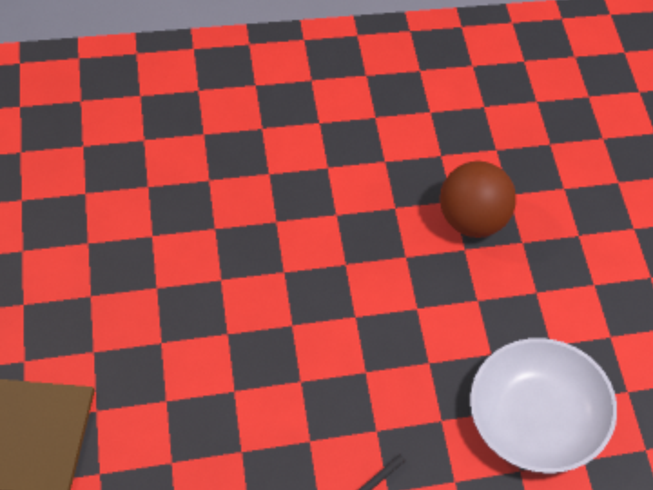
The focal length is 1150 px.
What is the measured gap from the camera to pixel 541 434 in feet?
2.602

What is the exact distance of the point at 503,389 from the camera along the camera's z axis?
81.1 centimetres

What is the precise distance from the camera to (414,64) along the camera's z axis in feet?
3.245

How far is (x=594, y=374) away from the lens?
0.803m

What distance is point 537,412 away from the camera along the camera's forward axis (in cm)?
80.2

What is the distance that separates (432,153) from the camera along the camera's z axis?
93.6 cm

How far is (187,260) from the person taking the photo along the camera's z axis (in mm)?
879

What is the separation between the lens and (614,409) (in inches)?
30.84

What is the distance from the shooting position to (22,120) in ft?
3.125
